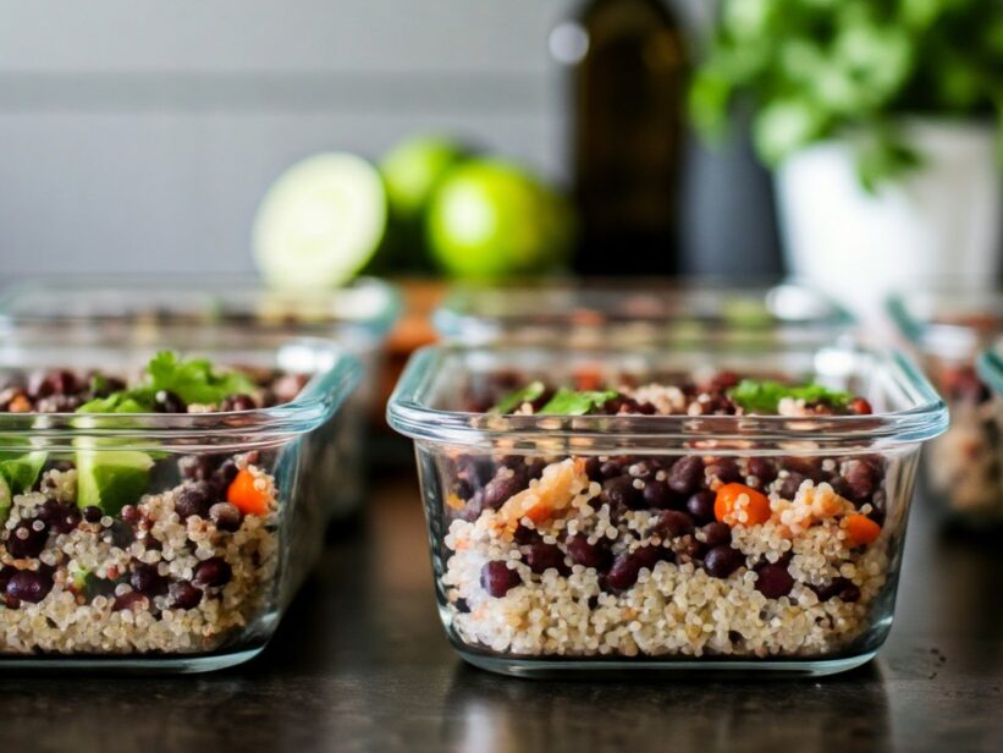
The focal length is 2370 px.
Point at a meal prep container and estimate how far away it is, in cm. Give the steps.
Position in the image: (624, 492)
Opposite edges: (425, 507), (905, 515)
Span in the image = sqrt((905 - 425)^2 + (515 - 507)^2) = 480 px
Real span ≈ 14.4 cm
Distance from the camera = focal length * real span / span in the image = 2370 * 14.4 / 480 = 71.1 cm
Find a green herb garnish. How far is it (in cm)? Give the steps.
Position in the image: (174, 382)
Opposite edges: (82, 407), (244, 374)
Span in the image = sqrt((244 - 82)^2 + (407 - 374)^2) = 165 px
Real span ≈ 5.3 cm
Distance from the camera = focal length * real span / span in the image = 2370 * 5.3 / 165 = 76.1 cm
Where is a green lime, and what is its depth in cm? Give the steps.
Position in the image: (496, 223)
Opposite edges: (428, 213), (568, 232)
Span in the image = sqrt((568 - 428)^2 + (232 - 213)^2) = 141 px
Real span ≈ 6.4 cm
Distance from the camera = focal length * real span / span in the image = 2370 * 6.4 / 141 = 107.6 cm
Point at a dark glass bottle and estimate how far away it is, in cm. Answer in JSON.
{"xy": [623, 56], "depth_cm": 112.6}
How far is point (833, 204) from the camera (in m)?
1.08
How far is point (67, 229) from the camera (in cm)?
122.2
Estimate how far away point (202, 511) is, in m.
0.71
